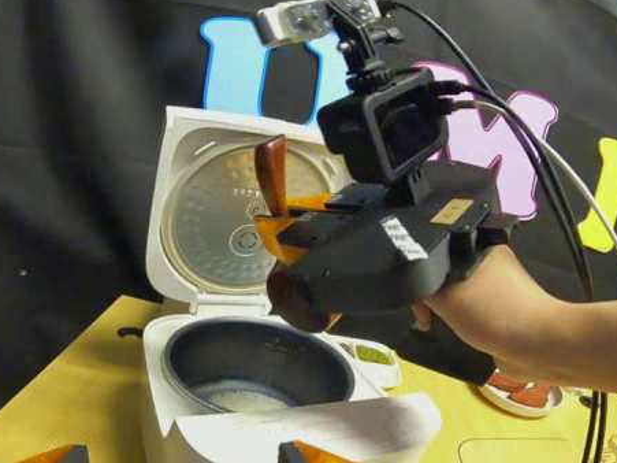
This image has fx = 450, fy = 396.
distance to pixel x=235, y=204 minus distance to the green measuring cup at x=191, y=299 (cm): Not in view.
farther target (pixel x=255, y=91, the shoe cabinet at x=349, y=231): Can't see any shoe cabinet.
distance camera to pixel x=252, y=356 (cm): 52
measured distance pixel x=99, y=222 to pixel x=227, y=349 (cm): 46
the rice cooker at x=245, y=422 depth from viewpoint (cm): 28
